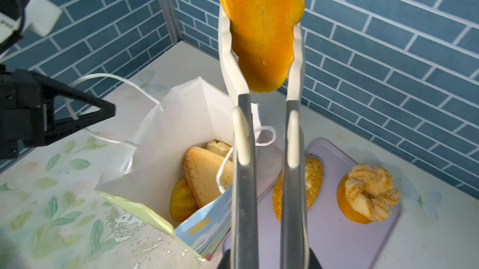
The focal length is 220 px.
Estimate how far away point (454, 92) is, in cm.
44.2
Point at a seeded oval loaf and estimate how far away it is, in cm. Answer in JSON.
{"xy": [314, 178], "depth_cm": 50.8}
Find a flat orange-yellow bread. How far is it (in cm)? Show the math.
Pixel: (261, 13)
Opposite edges: (228, 17), (304, 4)
Size in pixels = sqrt((304 - 228)^2 + (17 - 4)^2) = 77 px
True size ≈ 4.8 cm
Distance = focal length * true size / size in pixels = 220 * 4.8 / 77 = 13.7 cm
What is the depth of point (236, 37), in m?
0.135
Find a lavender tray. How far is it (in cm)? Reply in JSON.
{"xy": [335, 244], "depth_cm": 48.7}
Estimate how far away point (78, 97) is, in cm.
22.8
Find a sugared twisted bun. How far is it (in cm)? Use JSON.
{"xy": [371, 195], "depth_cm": 49.6}
